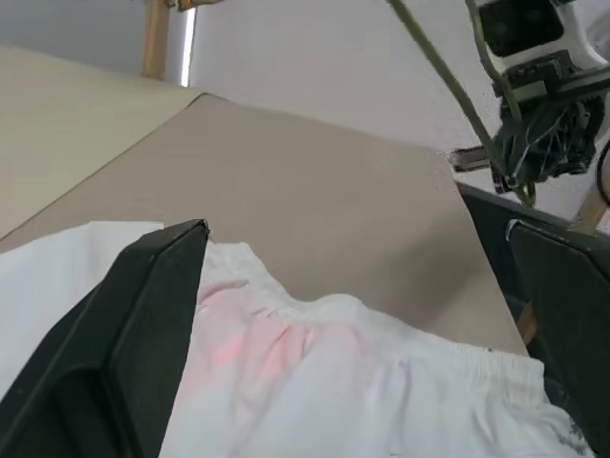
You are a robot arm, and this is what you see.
depth of point 34,363 (millimeters)	63
more remote of point 488,144 and the gathered waistband seen at 349,318	gathered waistband seen at 349,318
depth at point 333,413 (millimeters)	239
